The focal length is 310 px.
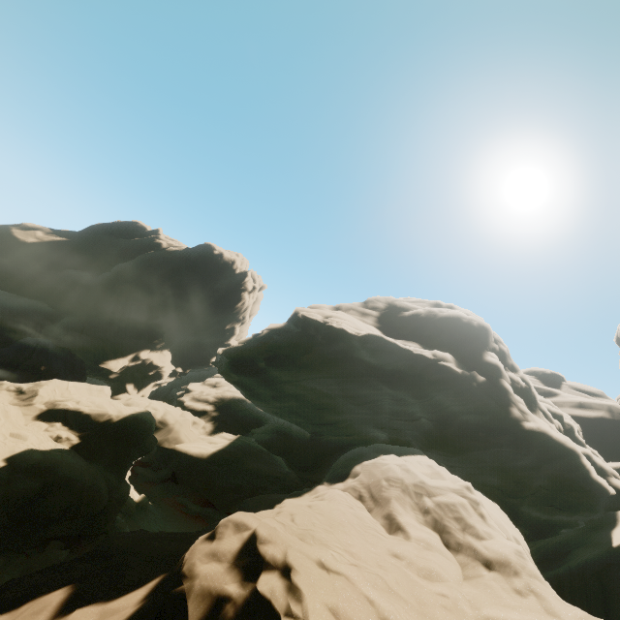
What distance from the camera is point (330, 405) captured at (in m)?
23.6

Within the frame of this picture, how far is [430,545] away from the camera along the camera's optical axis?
832cm

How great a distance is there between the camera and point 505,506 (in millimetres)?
26578

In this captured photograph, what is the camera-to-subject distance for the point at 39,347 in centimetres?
3256

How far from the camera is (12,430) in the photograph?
16891 mm

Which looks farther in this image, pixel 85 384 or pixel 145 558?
pixel 85 384

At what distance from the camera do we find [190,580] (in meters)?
6.07

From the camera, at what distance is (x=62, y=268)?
1886 inches

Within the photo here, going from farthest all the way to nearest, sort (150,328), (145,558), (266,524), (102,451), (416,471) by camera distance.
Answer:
(150,328)
(102,451)
(416,471)
(145,558)
(266,524)

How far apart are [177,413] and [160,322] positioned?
45.8ft

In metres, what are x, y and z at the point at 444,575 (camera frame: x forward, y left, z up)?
(7.41, -3.21, -6.35)

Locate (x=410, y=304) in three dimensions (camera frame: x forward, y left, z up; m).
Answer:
(30.91, -10.00, 0.53)

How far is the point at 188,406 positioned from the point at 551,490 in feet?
130

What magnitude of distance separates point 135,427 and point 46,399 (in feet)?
18.5

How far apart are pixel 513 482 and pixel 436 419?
30.5ft

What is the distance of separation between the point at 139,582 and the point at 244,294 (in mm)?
48978

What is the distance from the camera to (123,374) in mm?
40750

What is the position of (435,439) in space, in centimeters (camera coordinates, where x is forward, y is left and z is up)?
(2406, -974, -1004)

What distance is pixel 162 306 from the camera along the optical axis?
1785 inches

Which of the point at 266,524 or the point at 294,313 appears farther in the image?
the point at 294,313

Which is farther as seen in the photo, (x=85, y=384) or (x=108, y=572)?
(x=85, y=384)

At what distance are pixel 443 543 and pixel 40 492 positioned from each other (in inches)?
687

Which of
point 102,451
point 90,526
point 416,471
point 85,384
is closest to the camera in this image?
point 416,471
